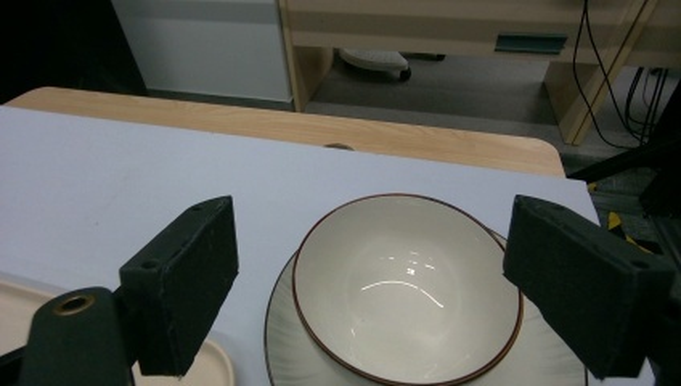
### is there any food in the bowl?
no, it's empty

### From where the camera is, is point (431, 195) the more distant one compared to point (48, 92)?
No.

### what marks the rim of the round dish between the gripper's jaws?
a thin brown line

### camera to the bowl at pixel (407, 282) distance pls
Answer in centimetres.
23cm.

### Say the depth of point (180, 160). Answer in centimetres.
38cm.

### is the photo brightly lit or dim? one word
dim

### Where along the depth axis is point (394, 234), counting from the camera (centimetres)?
23cm.

